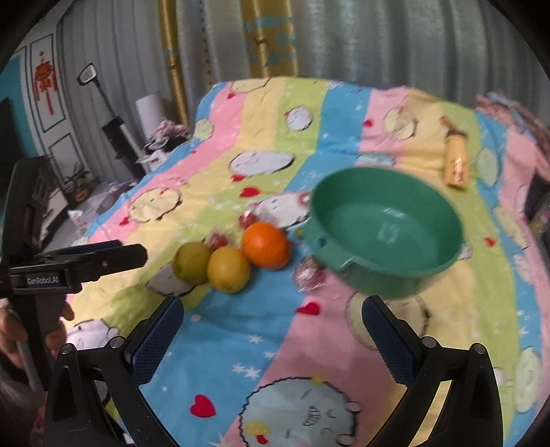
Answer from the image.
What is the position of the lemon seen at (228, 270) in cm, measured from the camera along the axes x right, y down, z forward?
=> (-5.2, 4.1, 24.0)
